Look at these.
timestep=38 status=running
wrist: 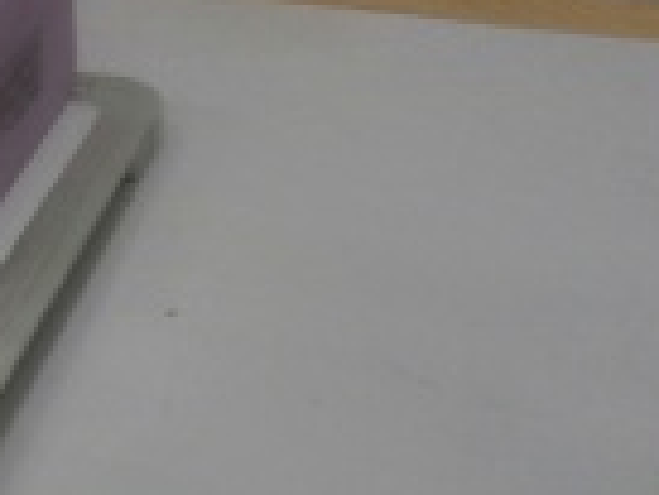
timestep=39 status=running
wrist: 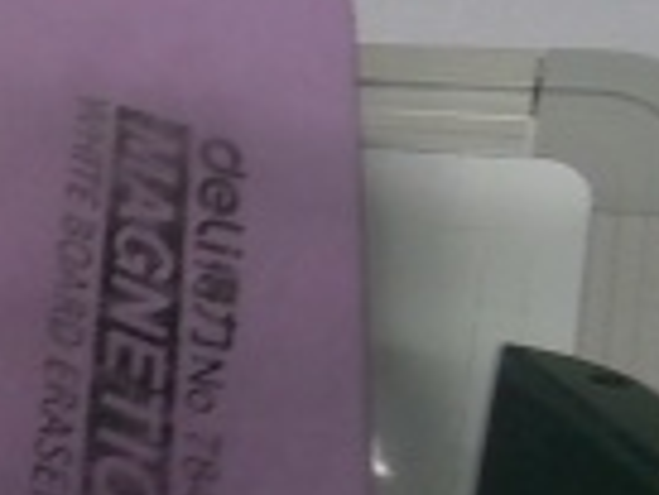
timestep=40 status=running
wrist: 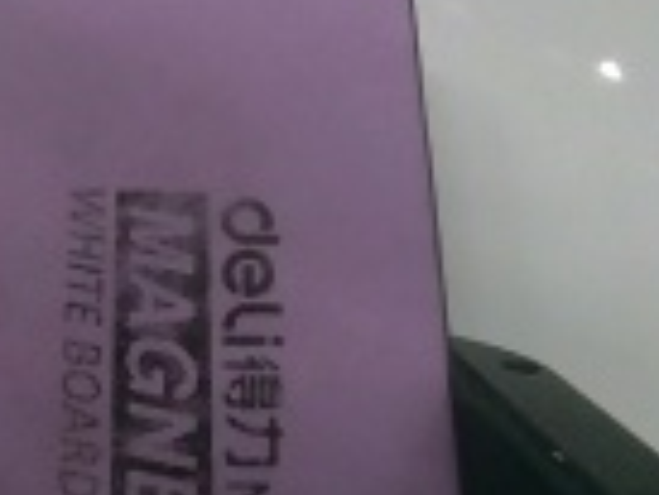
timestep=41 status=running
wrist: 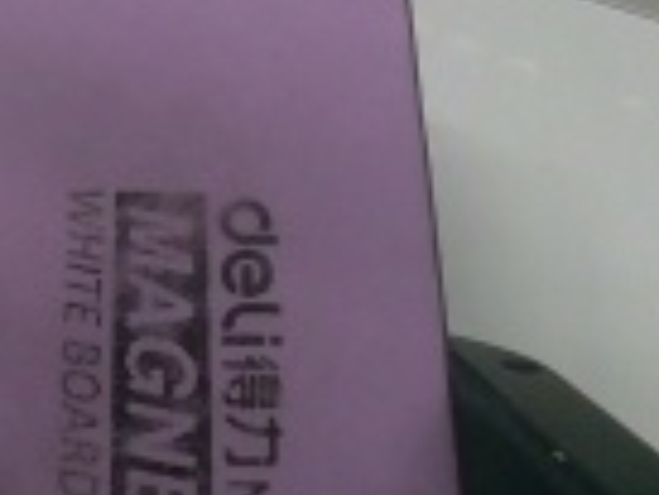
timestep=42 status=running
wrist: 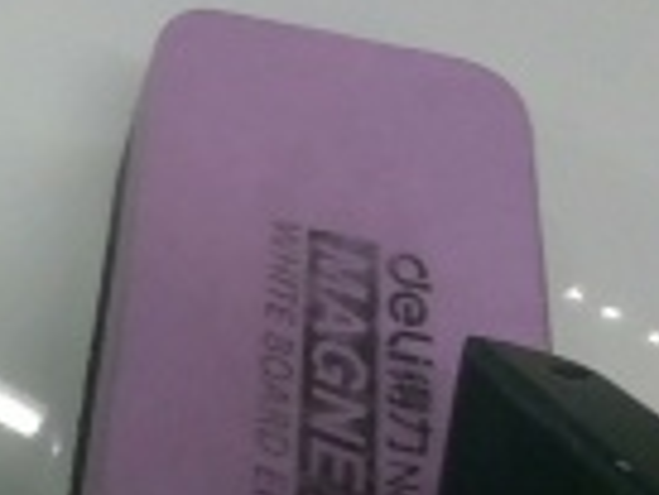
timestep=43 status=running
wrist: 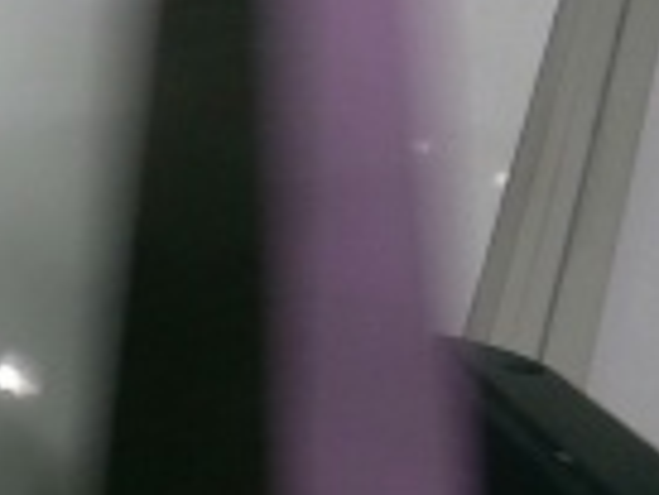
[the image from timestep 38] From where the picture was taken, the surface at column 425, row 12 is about 18.9 inches away.
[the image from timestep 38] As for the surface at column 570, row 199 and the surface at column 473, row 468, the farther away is the surface at column 570, row 199.
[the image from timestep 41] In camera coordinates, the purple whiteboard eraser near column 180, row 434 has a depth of 3.1 inches.
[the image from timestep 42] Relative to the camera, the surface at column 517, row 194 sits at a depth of 5.4 inches.
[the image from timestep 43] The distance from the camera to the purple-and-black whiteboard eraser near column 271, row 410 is 3.1 inches.
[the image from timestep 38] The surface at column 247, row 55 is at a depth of 15.0 inches.
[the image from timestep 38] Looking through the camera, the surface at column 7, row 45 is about 10.3 inches away.
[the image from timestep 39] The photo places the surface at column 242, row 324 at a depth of 3.4 inches.
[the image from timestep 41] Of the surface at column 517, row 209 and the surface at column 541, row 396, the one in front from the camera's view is the surface at column 541, row 396.
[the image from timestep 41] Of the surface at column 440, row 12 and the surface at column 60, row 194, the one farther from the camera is the surface at column 440, row 12.
